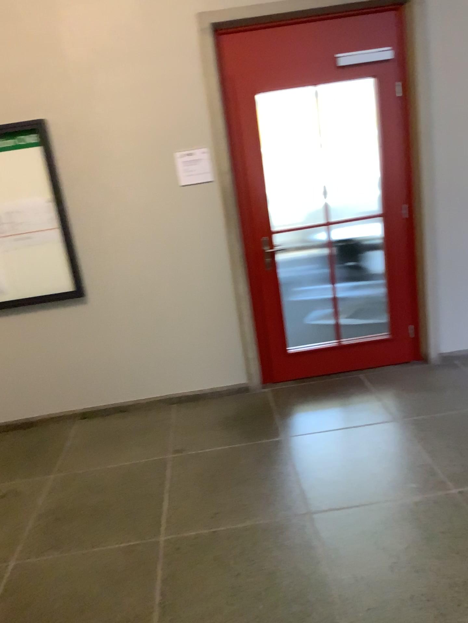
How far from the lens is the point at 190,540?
2287 millimetres

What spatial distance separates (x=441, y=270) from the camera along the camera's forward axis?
356 cm

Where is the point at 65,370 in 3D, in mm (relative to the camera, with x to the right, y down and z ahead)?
(-1158, 453, 3580)

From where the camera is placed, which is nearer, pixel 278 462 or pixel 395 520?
pixel 395 520

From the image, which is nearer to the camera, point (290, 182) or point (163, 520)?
point (163, 520)

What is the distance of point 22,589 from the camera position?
2.15 metres

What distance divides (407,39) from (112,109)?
1.91m

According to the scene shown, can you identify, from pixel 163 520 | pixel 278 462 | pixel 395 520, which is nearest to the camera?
pixel 395 520

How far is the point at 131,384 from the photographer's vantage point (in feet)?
12.0

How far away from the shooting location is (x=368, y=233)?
11.7ft

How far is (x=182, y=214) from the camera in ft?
11.1

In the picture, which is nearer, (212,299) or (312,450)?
(312,450)

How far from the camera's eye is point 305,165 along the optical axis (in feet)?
11.2

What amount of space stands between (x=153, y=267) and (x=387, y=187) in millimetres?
1658

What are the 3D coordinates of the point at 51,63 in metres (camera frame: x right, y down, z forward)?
(-1.10, -1.46, 3.12)

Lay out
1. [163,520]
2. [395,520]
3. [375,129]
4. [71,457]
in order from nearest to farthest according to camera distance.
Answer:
[395,520] < [163,520] < [71,457] < [375,129]

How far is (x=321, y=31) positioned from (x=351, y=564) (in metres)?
2.98

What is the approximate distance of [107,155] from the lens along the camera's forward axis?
129 inches

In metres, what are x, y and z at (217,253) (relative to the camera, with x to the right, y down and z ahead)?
(-0.11, -0.35, 3.47)

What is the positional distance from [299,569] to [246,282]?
1939 mm

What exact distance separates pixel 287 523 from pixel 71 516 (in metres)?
1.09

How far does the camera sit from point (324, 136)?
3367 mm

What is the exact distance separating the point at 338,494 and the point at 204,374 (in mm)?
1453
